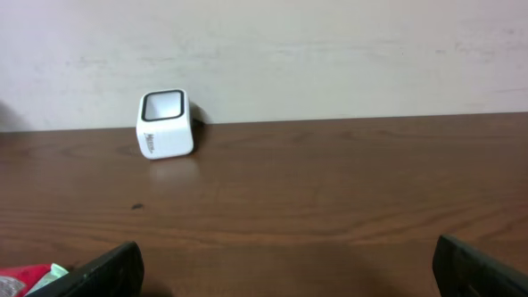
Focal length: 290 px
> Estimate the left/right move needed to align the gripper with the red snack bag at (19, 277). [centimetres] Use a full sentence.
To line the gripper up with the red snack bag at (19, 277), it needs to move 24.0 centimetres left.
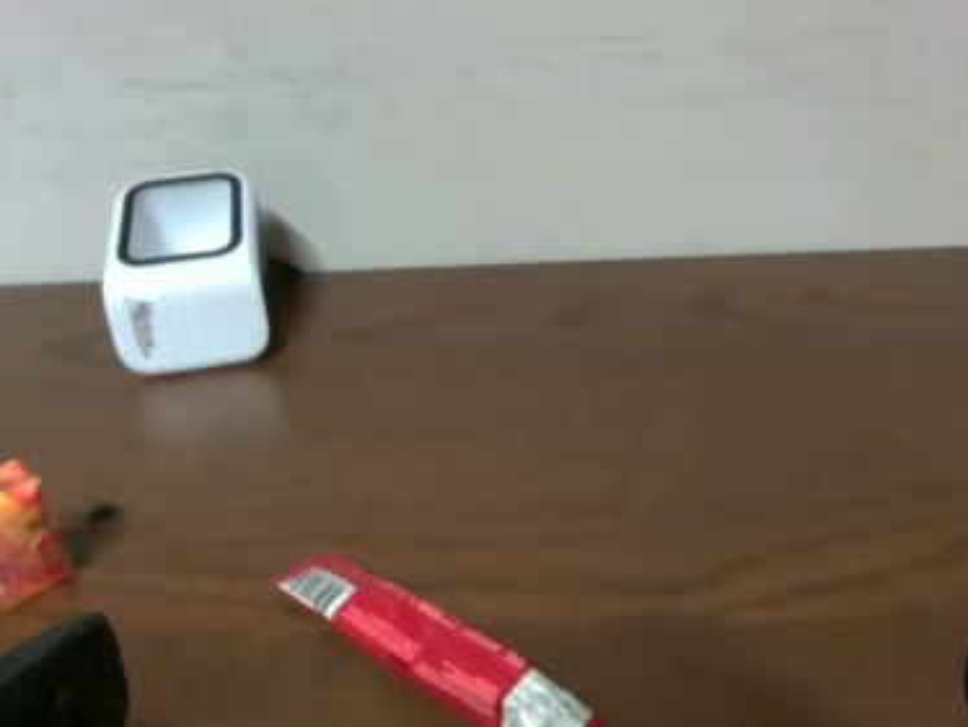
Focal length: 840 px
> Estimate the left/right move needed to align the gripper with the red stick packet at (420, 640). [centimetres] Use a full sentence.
To line the gripper up with the red stick packet at (420, 640), it needs to move 3.9 centimetres left.
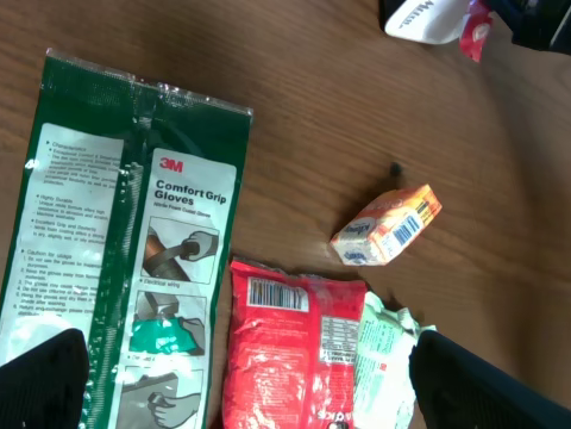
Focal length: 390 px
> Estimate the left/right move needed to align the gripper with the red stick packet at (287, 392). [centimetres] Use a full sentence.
To line the gripper up with the red stick packet at (287, 392), it needs to move 2.8 centimetres right.
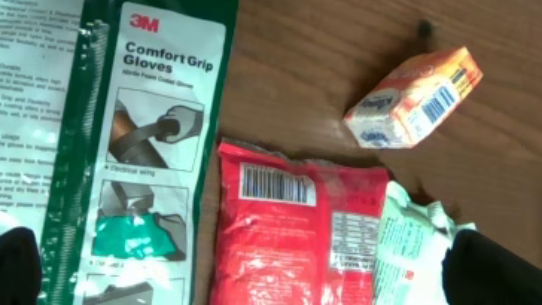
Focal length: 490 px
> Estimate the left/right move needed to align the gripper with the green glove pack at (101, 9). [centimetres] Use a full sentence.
To line the gripper up with the green glove pack at (101, 9), it needs to move 7.2 centimetres left.
